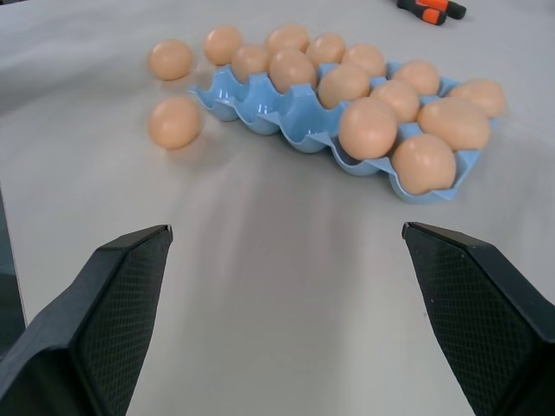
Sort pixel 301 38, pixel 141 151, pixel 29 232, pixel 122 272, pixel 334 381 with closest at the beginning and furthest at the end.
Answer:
pixel 122 272
pixel 334 381
pixel 29 232
pixel 141 151
pixel 301 38

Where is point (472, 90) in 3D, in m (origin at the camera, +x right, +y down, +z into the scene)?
(0.163, -0.095, 0.279)

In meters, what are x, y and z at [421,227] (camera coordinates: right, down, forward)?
(0.042, 0.006, 0.096)

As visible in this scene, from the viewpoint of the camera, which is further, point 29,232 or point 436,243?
point 29,232

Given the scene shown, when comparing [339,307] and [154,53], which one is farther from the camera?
[154,53]

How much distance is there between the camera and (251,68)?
1.044ft

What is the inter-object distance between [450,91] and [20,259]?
1.164ft

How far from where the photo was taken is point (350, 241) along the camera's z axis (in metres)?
0.226

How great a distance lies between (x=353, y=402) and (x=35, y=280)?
201 mm

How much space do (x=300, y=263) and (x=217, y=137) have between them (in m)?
0.150

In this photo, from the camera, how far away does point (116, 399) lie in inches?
2.56

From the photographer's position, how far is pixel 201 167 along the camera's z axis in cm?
27.8

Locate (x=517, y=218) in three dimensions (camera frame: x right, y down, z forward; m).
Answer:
(0.169, 0.009, 0.235)

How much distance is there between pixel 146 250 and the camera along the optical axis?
0.083m

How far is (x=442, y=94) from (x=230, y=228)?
0.727 feet

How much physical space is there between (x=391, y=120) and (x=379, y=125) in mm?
10

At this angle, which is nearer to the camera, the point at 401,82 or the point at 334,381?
the point at 334,381

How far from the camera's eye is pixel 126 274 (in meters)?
0.070

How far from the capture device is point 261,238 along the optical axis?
0.228 m

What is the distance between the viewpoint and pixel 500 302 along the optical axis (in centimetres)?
6.2

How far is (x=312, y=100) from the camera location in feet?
0.951

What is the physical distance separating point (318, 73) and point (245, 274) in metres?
0.206

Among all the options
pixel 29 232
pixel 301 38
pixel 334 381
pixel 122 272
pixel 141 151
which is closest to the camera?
pixel 122 272
